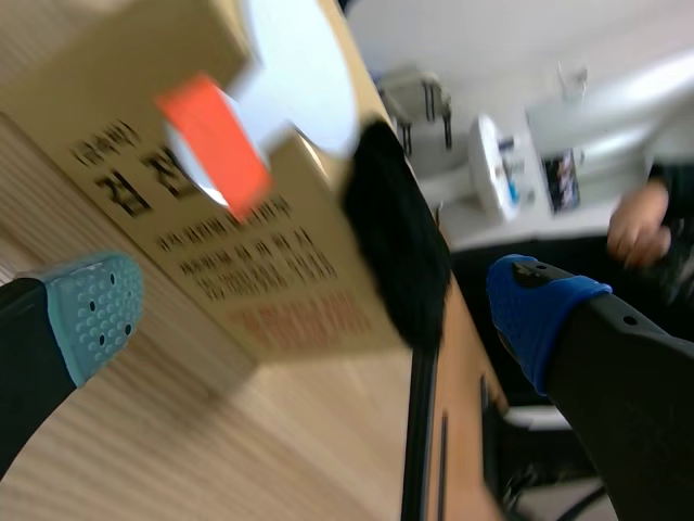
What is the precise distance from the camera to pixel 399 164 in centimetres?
18.1

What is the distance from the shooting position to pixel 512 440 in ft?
2.254

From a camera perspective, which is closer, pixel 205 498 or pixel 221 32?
pixel 221 32

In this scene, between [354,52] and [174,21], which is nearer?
[174,21]

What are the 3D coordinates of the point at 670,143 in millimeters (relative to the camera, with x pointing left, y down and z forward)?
(-1756, -631, 2318)

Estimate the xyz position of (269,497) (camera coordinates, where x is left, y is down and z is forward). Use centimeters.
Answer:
(5.1, 14.4, 25.3)

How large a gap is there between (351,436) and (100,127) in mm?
294

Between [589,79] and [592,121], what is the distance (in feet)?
0.791

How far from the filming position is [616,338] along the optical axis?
71 millimetres

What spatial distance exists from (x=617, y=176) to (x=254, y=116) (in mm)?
2907

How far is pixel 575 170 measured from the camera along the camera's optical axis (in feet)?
8.194

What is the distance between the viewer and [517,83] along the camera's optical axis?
2278mm

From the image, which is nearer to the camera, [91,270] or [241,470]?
[91,270]

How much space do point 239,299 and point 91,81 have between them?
0.106 metres

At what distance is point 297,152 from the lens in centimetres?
14.0

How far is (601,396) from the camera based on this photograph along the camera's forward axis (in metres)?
0.074

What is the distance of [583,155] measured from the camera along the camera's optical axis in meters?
2.426

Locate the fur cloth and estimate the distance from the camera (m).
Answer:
(396, 240), 0.166 m
